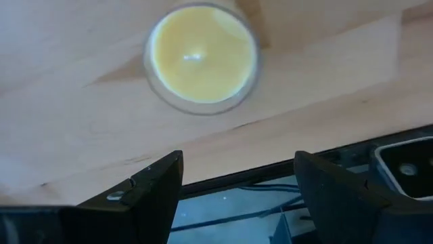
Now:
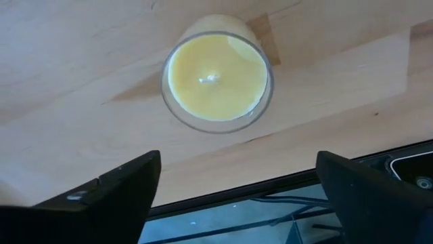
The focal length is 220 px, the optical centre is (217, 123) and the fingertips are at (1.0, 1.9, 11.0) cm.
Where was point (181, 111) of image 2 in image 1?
[167, 92]
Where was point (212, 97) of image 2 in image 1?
[198, 78]
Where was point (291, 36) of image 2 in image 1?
[282, 17]
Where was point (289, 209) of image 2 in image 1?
[278, 199]
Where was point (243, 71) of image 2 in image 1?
[230, 49]
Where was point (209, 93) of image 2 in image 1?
[195, 72]
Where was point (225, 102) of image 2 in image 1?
[212, 83]
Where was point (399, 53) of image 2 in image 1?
[390, 38]
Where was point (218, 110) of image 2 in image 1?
[204, 91]
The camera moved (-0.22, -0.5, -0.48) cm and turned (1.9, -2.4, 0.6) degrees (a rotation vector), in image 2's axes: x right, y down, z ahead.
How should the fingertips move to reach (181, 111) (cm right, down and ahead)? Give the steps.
Same point in image 1: (167, 92)
Lens distortion: small
Without the rotation = (167, 92) rotated by (-1.9, 2.4, -0.6) degrees = (177, 100)
Parallax in y = 100 - 111 = -11 px
Pixels from centre = 100 - 123 = -23 px
Depth = (focal length * move down - pixels from centre * move ahead) / parallax = (220 * (-0.5) - (-23) * (-0.48)) / (-11) = (-110 - 11.04) / (-11) = -121.04 / (-11) = 11.0 cm
Right of the camera = (x - centre x) * depth / focal length = (181 - 217) * 11.0 / 220 = -1.8 cm
Down from the camera = (y - centre y) * depth / focal length = (111 - 123) * 11.0 / 220 = -0.6 cm
Offset = (right, down, depth) - fingertips = (-1.8, -0.6, 11.0) - (1.0, 1.9, 11.0) = (-2.8, -2.5, 0.0) cm
Between the fingers? no
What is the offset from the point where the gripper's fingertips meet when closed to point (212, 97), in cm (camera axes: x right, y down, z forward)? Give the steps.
Same point in image 1: (198, 78)
Lens distortion: small, but the shift is too small to rely on once the turn is undone
Estimated depth: about 10.6 cm
Right of the camera = (x - centre x) * depth / focal length = (212 - 217) * 10.6 / 220 = -0.2 cm
Down from the camera = (y - centre y) * depth / focal length = (97 - 123) * 10.6 / 220 = -1.3 cm
Offset = (right, down, depth) - fingertips = (-0.2, -1.3, 10.6) - (1.0, 1.9, 11.0) = (-1.2, -3.2, -0.4) cm
Between the fingers? no
